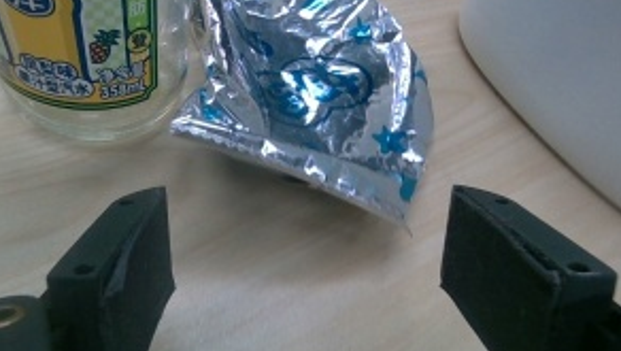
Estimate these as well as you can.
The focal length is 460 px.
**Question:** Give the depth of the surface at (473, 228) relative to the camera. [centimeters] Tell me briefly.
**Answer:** The estimated depth of the surface at (473, 228) from the camera is 9.1 cm.

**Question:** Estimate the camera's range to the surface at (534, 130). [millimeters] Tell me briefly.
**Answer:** The camera sees the surface at (534, 130) at a depth of 218 mm.

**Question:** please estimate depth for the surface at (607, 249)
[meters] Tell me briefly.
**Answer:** The surface at (607, 249) lies at roughly 0.187 m from the camera.

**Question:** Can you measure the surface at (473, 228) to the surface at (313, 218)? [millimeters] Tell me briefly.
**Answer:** The 3D distance between the surface at (473, 228) and the surface at (313, 218) comes to 74 mm.

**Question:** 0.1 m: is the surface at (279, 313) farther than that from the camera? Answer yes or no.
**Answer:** yes

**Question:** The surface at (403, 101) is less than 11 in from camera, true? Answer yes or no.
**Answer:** yes

